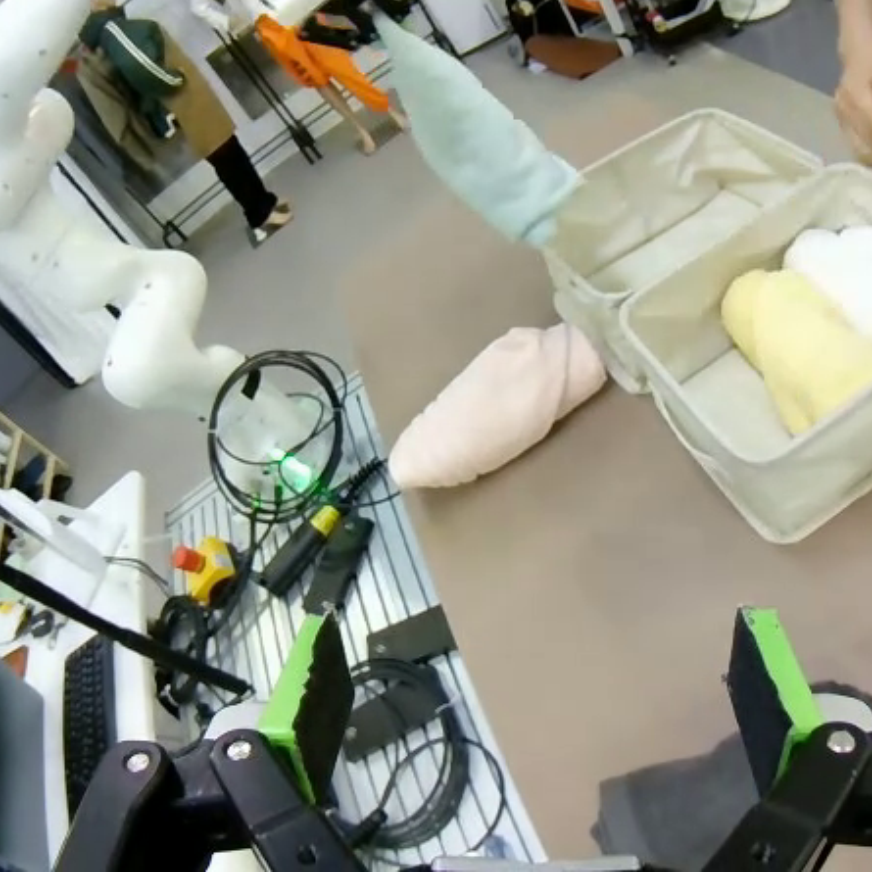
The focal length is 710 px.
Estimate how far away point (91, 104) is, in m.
3.261
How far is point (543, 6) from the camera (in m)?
3.441
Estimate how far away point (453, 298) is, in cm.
95.6
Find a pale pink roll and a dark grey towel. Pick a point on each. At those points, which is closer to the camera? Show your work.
Pale pink roll: at (533, 377), depth ≈ 70.1 cm
Dark grey towel: at (673, 812), depth ≈ 41.8 cm
Compare the depths: 41.8 < 70.1
Closer: dark grey towel
